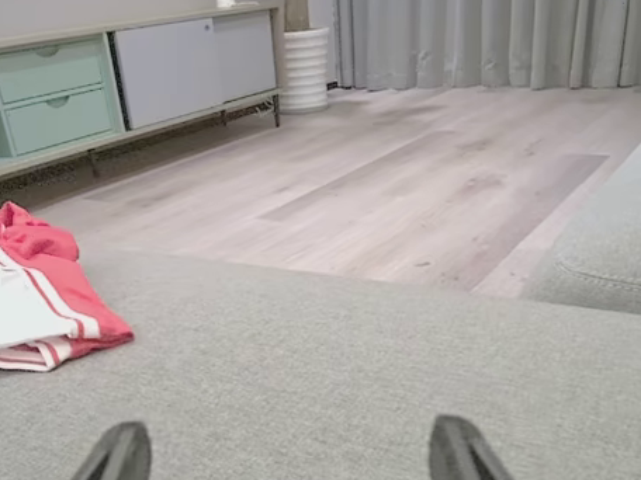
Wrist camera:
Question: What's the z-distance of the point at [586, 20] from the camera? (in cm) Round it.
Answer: 352 cm

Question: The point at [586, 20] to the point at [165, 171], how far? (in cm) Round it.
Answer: 215 cm

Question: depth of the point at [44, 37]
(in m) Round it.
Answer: 2.17 m

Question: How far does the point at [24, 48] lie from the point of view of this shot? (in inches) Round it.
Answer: 85 in

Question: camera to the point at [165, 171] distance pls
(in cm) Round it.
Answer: 260 cm

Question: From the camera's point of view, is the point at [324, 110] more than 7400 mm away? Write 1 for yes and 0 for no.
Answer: 0

